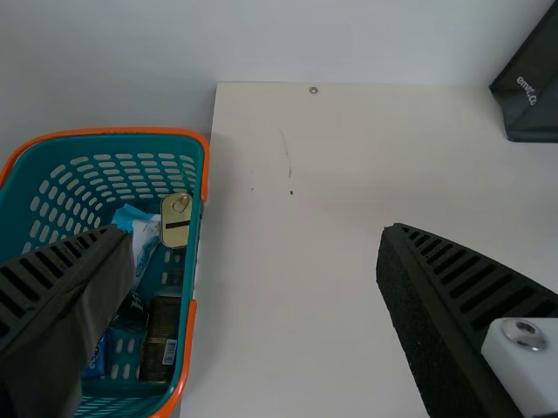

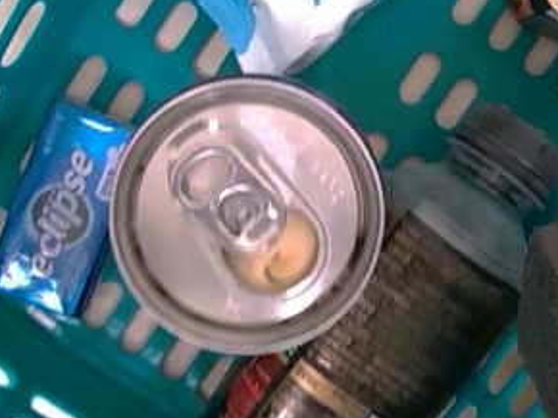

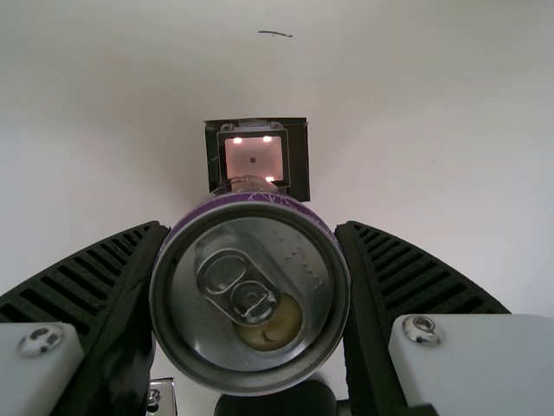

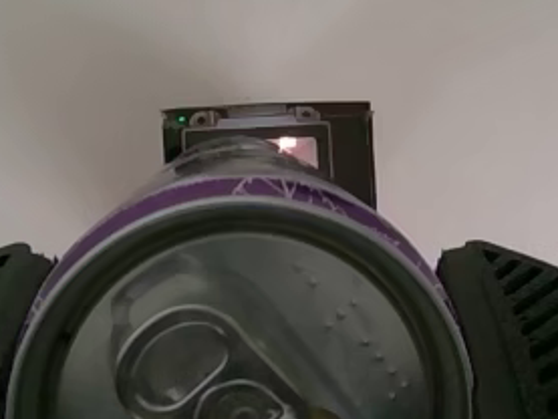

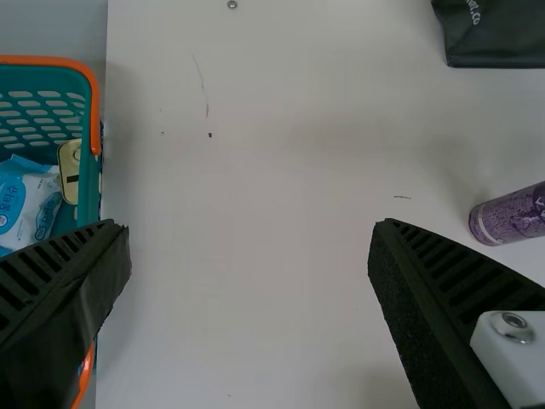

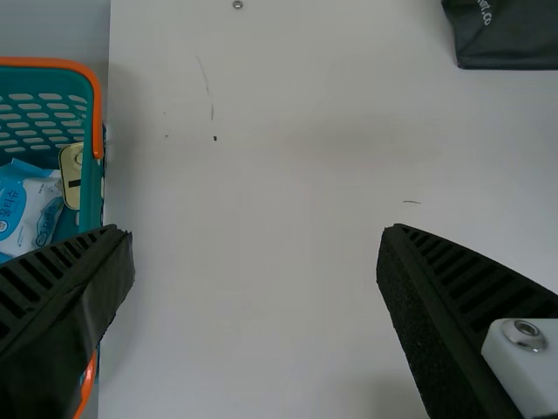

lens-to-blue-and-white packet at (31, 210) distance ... 45cm
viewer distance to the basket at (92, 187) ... 33cm
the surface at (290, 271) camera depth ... 39cm
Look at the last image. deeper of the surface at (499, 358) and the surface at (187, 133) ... the surface at (187, 133)
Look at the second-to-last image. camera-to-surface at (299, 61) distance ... 46cm
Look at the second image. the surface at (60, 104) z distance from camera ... 27cm
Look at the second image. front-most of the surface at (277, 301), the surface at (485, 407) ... the surface at (277, 301)
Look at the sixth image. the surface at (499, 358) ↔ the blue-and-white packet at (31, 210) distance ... 54cm
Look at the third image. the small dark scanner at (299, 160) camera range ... 23cm
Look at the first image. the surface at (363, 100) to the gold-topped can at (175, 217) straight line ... 38cm
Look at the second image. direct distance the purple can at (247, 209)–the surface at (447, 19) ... 18cm
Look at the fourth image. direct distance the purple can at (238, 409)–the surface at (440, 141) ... 19cm
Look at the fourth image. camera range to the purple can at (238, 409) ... 9cm
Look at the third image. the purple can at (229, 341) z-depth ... 10cm
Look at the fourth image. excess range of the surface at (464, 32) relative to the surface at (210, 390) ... 17cm
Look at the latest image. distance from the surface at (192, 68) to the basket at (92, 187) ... 20cm
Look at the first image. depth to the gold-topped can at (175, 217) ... 58cm
